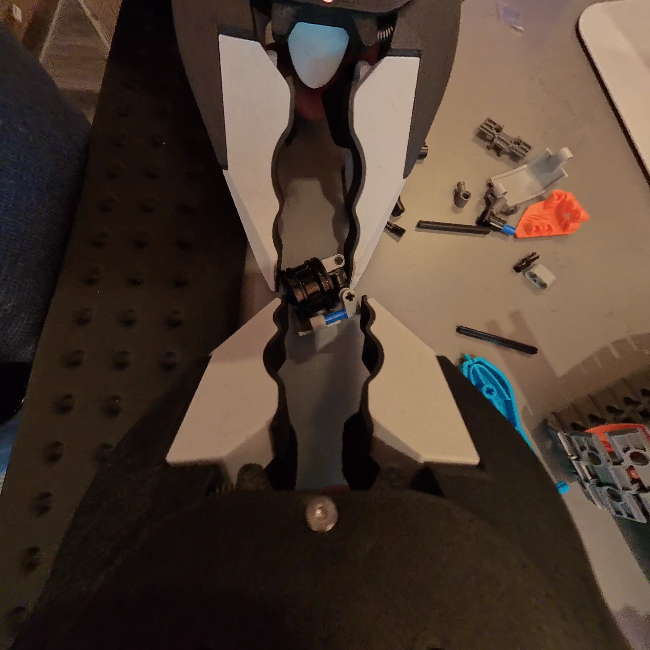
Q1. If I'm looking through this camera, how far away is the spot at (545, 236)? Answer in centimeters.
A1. 18.1 cm

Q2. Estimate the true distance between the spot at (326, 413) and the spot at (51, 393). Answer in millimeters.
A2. 135 mm

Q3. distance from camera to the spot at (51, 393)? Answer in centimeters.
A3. 13.1 cm

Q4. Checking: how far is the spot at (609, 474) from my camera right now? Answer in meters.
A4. 0.120 m

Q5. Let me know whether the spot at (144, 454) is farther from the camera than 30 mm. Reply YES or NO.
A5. YES

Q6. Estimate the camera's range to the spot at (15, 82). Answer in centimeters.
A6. 12.5 cm

